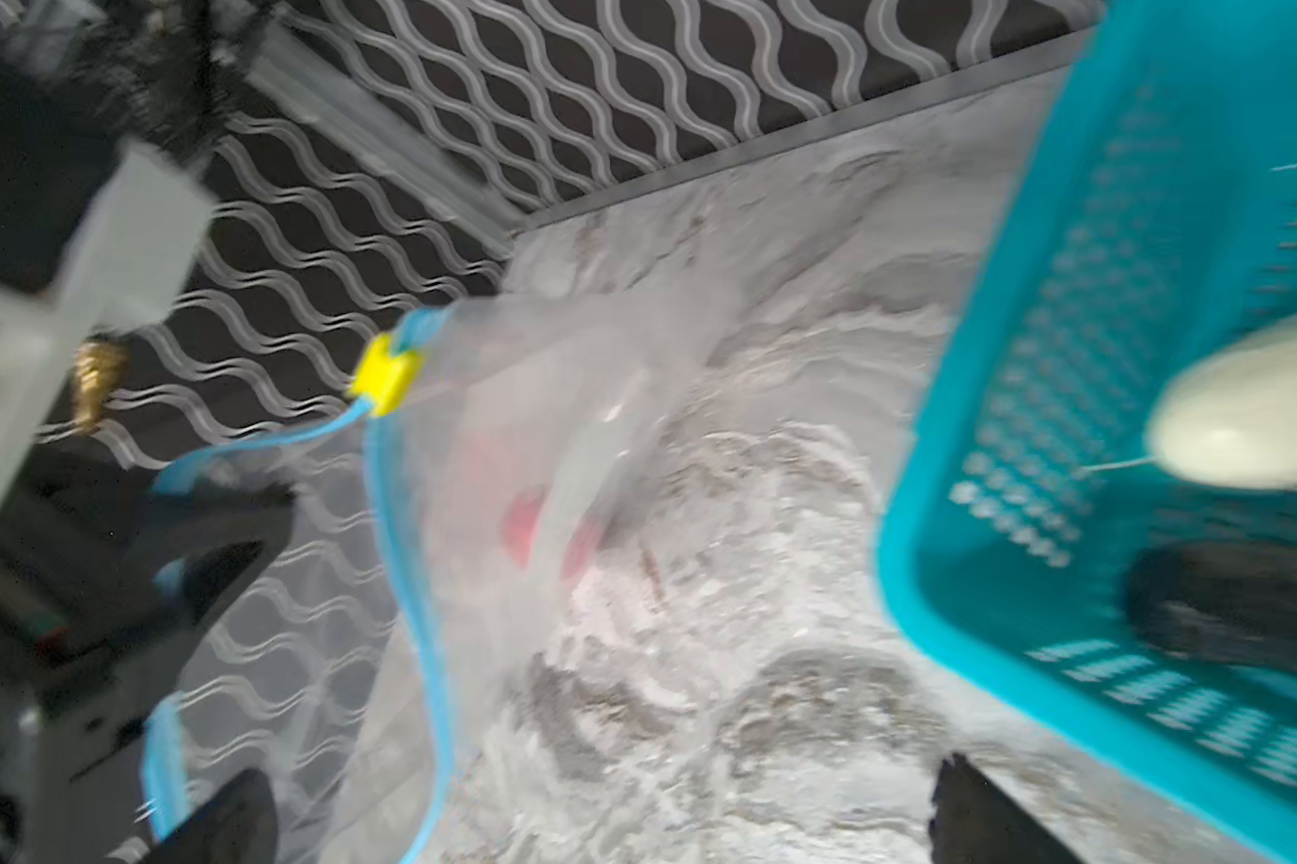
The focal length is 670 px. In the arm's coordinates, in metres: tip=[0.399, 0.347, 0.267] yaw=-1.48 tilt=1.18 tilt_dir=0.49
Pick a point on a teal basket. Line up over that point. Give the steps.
Teal basket: at (1233, 108)
Where the gripper would land: (1052, 841)
Offset right in the image: about 0.146 m
Offset up in the image: about 0.228 m
Image right, in the arm's axes = (cos(yaw), sin(yaw)) = (cos(-1.48), sin(-1.48)) = (0.091, -0.996)
Image up, in the arm's axes = (-sin(yaw), cos(yaw)) = (0.996, 0.091)
Move = offset right * image right + offset up * image up = 0.146 * (0.091, -0.996) + 0.228 * (0.996, 0.091) = (0.240, -0.125) m
Goal = tip + move = (0.399, 0.347) + (0.240, -0.125) = (0.639, 0.222) m
Length of the move = sqrt(0.240^2 + (-0.125)^2) = 0.271 m
Already lined up (within 0.02 m)? 0.271 >= 0.02, so no
